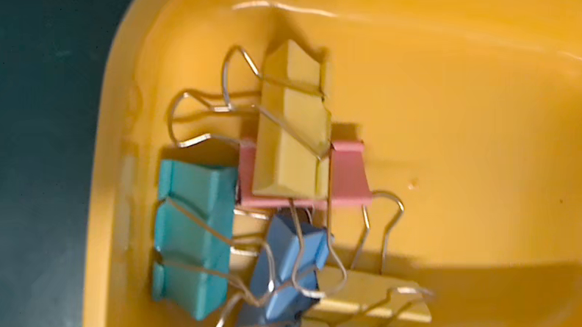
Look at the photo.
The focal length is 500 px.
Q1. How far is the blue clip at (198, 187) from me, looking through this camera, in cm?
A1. About 17.8 cm from the camera.

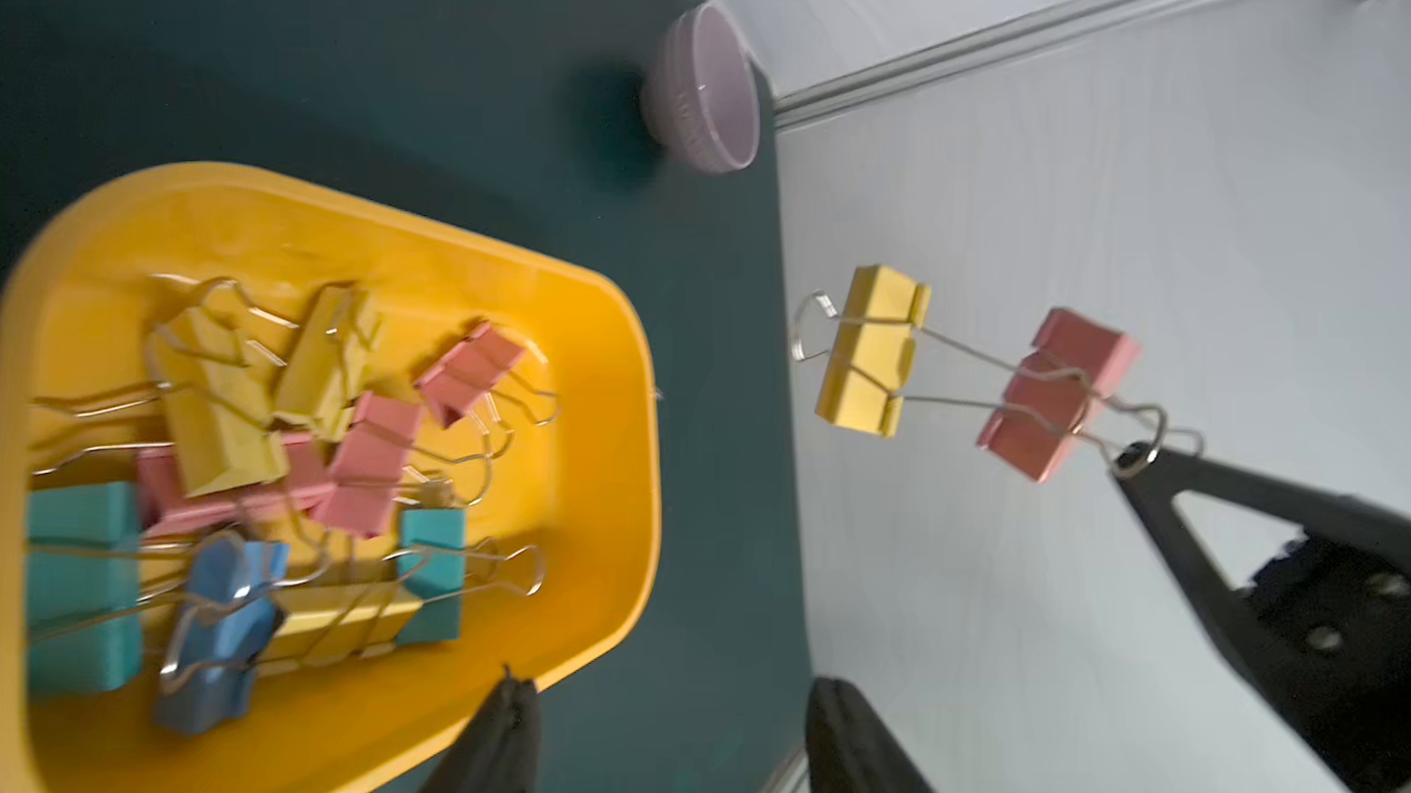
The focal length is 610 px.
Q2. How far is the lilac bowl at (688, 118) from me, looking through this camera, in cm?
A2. About 43.0 cm from the camera.

